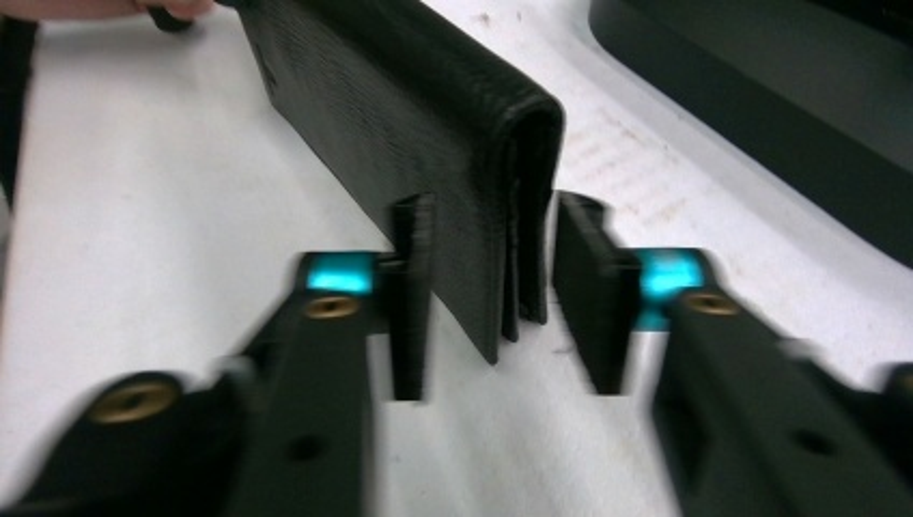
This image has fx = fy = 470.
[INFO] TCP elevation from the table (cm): 4.5
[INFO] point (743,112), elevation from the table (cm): 1.6
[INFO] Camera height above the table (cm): 13.9
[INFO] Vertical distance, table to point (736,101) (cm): 1.8
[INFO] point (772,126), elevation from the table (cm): 1.8
